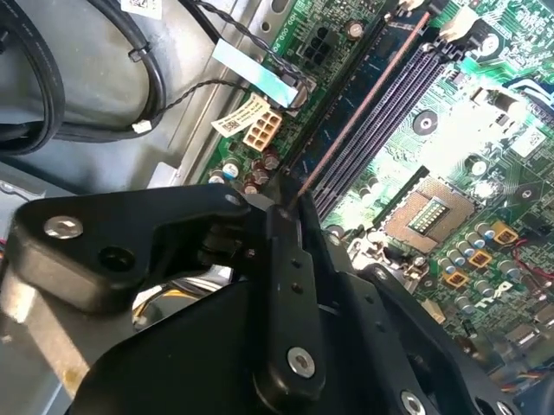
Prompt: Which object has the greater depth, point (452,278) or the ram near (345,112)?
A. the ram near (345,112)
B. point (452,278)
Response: B

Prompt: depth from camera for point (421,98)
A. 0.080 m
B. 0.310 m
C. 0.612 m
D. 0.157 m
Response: D

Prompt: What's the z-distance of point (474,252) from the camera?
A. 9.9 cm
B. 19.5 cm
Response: B

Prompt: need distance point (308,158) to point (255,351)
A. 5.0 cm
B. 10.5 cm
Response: B

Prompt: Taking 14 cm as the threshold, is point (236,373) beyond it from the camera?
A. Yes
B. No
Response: B

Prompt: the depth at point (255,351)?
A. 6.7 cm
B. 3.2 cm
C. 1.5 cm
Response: A

